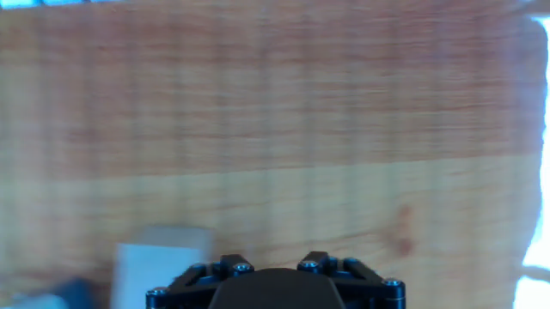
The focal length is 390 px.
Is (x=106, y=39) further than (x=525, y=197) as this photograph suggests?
No

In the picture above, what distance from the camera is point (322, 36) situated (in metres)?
0.360

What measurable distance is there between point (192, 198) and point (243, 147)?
0.070 metres

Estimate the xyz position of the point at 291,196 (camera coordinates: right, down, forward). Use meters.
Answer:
(0.013, 0.035, 0.372)

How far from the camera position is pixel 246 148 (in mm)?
367

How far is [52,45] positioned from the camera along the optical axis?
353 mm

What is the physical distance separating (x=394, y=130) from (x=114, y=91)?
26.4 centimetres

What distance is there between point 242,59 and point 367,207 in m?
0.183

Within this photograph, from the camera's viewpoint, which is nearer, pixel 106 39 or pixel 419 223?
pixel 106 39

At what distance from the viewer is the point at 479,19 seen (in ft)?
1.187

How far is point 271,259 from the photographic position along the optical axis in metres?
0.376

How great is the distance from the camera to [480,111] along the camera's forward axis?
0.370 m

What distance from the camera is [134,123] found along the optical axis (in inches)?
14.25

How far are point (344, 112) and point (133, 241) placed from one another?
0.771 feet

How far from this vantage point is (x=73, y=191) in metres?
0.366

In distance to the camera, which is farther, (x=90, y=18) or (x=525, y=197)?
(x=525, y=197)

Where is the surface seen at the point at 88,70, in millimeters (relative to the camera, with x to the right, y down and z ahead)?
(-173, -82, 356)

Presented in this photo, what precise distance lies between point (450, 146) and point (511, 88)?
7.8 cm

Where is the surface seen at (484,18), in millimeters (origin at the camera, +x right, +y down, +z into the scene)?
(191, -132, 362)

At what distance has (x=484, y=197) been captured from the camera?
0.377 m

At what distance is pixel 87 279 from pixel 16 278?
68 mm
